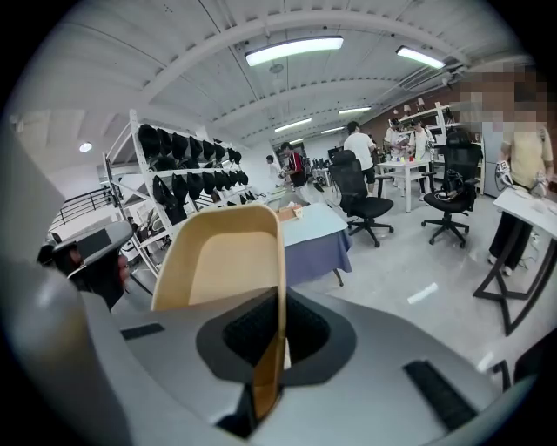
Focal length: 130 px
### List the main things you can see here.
Tan tray-like object, gripper, tables, office chairs, white rack, dark items, people, ceiling lights

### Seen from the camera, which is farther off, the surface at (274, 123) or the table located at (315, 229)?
surface at (274, 123)

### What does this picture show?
A fisheye view from a gripper holding a tan tray-like object in a bright workshop, with people, tables, office chairs and a white rack of dark items.

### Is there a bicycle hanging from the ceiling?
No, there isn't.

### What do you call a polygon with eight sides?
An octagon

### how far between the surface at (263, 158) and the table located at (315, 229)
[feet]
19.1

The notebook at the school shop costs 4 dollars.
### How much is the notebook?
4 dollars

